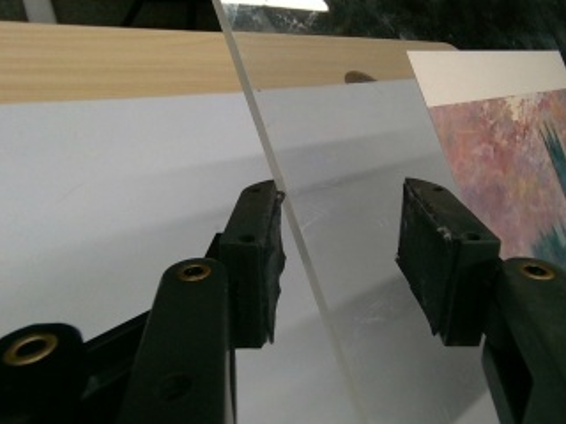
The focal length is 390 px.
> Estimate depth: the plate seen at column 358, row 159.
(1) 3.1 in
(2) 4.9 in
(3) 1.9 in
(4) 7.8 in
(2)
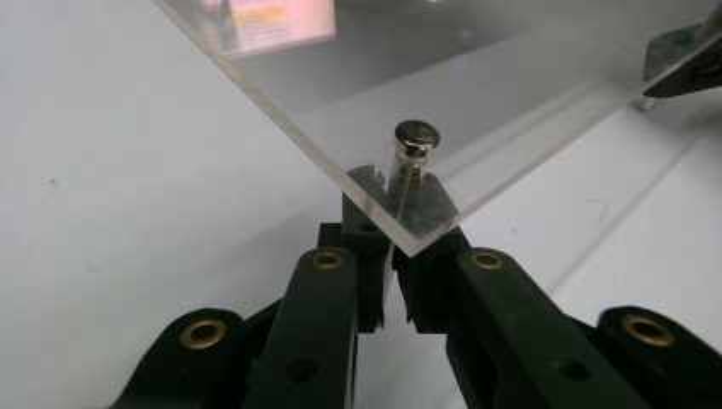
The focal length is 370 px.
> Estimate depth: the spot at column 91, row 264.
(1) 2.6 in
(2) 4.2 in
(2)
